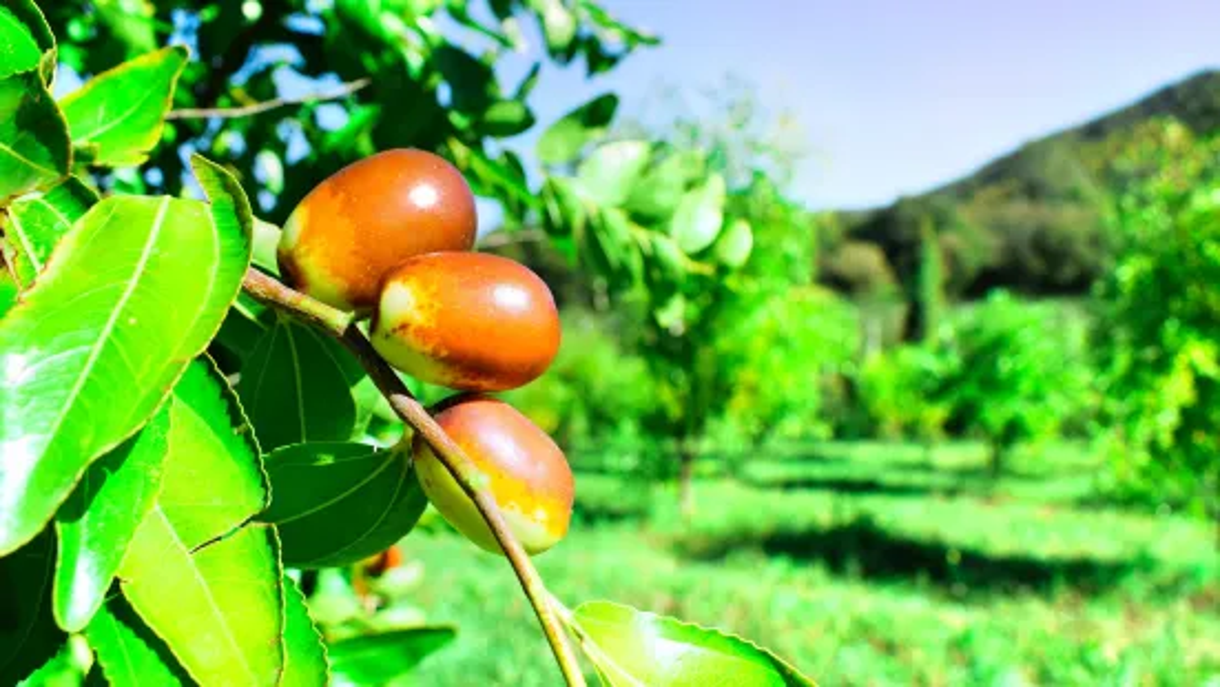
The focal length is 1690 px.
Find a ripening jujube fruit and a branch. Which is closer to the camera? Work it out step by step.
Ripening jujube fruit: at (375, 224), depth ≈ 27.4 cm
Branch: at (264, 105), depth ≈ 42.6 cm
Depths: 27.4 < 42.6
Closer: ripening jujube fruit
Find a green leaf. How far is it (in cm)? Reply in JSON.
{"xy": [105, 521], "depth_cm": 23.0}
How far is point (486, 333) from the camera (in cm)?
26.1
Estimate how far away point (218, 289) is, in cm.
23.3
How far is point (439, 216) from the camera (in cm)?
27.9
